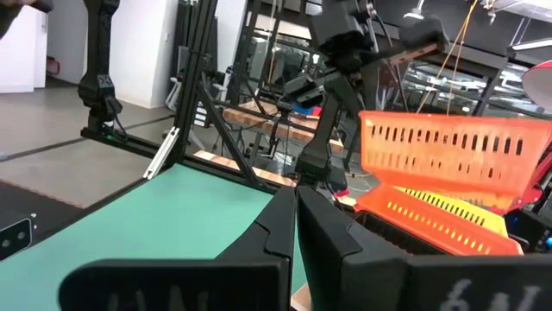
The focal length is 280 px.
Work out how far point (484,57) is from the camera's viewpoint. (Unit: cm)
394.1 cm
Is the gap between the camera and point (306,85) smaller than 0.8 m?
Yes
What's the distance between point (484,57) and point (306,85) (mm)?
4817 mm
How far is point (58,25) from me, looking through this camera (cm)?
398.9 cm
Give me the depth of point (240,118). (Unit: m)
1.750 m
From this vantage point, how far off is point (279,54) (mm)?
4041 mm
